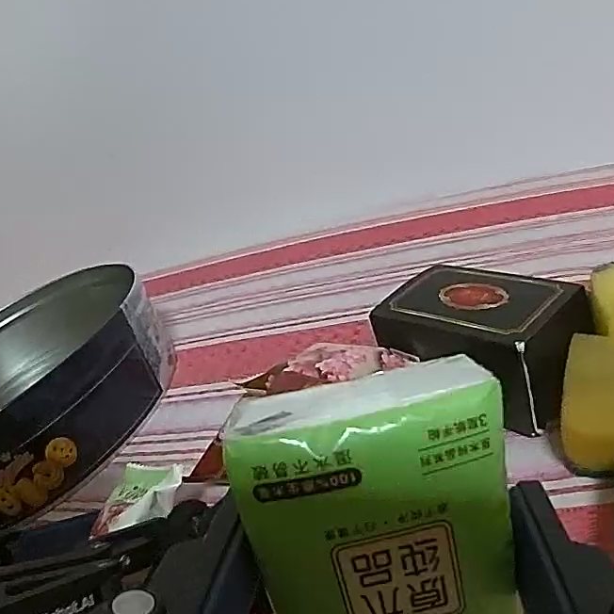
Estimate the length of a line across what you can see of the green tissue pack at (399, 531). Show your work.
True span: about 4.7 cm
Opposite edges: (257, 563), (509, 508)
Span in the image = sqrt((509 - 257)^2 + (563 - 508)^2) = 258 px
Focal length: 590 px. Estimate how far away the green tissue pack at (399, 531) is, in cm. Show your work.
Depth = focal length * true span / span in the image = 590 * 4.7 / 258 = 10.7 cm
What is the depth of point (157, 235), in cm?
56.8
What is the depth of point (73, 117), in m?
0.501
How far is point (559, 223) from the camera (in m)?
0.419
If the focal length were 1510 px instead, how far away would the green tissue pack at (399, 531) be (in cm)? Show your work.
Depth = focal length * true span / span in the image = 1510 * 4.7 / 258 = 27.5 cm
